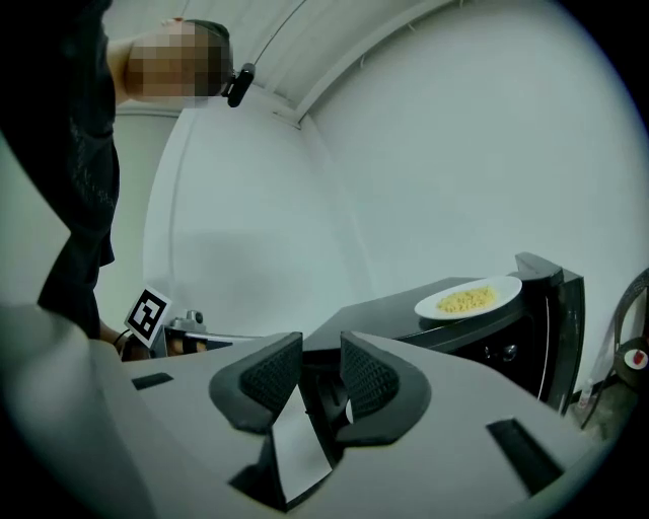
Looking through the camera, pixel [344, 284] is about 91.7 cm away.
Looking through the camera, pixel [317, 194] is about 105.0 cm away.
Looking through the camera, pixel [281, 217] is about 77.8 cm away.
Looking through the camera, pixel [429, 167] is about 61.2 cm away.
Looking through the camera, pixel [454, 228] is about 57.0 cm away.
